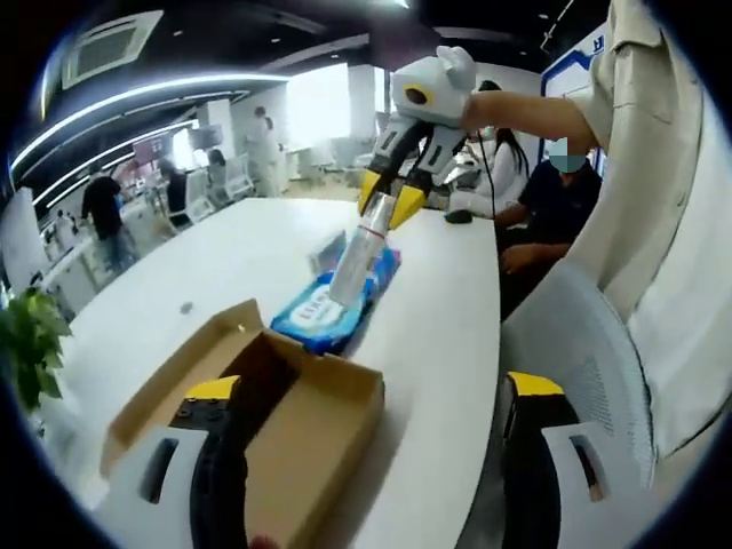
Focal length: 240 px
How far does the surface at (x=230, y=336) sit from the surface at (x=410, y=113)? I need it in centimeters. Reply in plain English. -> approx 40.2cm
Give me the depth of the surface at (x=230, y=336). I need it in centimeters. Reply in plain English. -> It's about 33.1cm away.
Less than 10cm from the camera: is that where the surface at (x=558, y=324) is? -> nope
Depth reading at the surface at (x=410, y=113)? I need it in centimeters. Reply in plain English. -> Its depth is about 21.5cm.
which one is more distant the surface at (x=488, y=248) or the surface at (x=446, y=167)
Reply in plain English. -> The surface at (x=488, y=248) is further.
At what distance from the camera does the surface at (x=184, y=379) appear? I need it in centimeters. Reply in plain English. -> Its depth is about 25.9cm.
What is the distance between the camera and the surface at (x=388, y=197)? I need it in centimeters. Reply in plain English. -> The surface at (x=388, y=197) sits about 23.5cm away.
how far between the surface at (x=446, y=167) and the surface at (x=184, y=379)
I need it in centimeters. Reply in plain English. -> ~45.5cm
